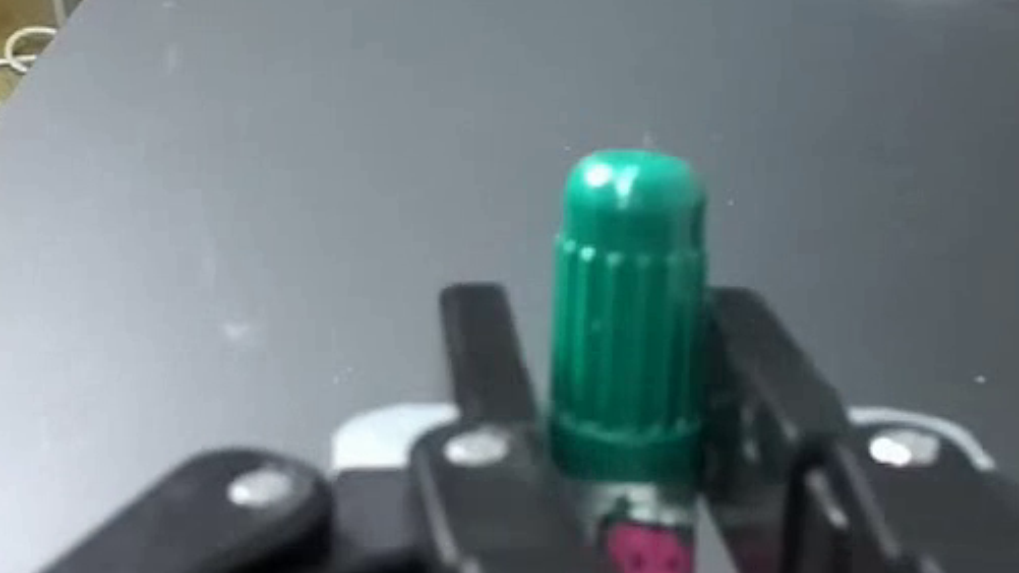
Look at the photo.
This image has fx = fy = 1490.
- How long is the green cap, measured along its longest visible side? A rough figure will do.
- 35 millimetres
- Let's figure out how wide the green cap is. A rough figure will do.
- 16 millimetres
